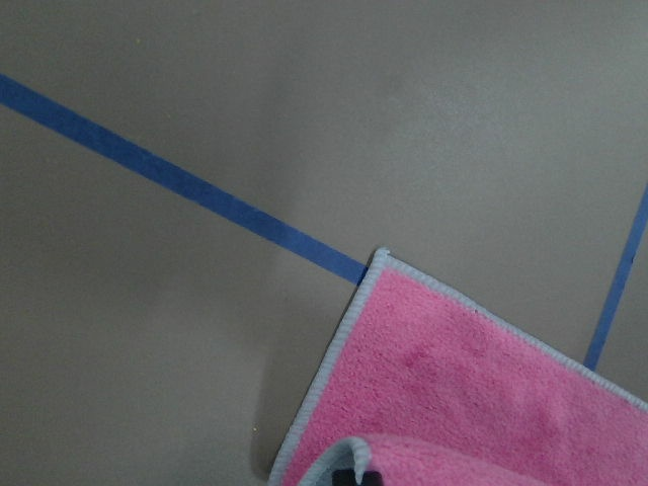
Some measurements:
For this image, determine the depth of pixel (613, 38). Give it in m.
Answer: 0.277 metres
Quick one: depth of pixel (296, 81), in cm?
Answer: 21.9 centimetres
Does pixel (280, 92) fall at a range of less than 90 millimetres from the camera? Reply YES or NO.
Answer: NO
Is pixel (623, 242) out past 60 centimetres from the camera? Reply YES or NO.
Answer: NO
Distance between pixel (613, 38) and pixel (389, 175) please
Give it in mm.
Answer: 169 millimetres
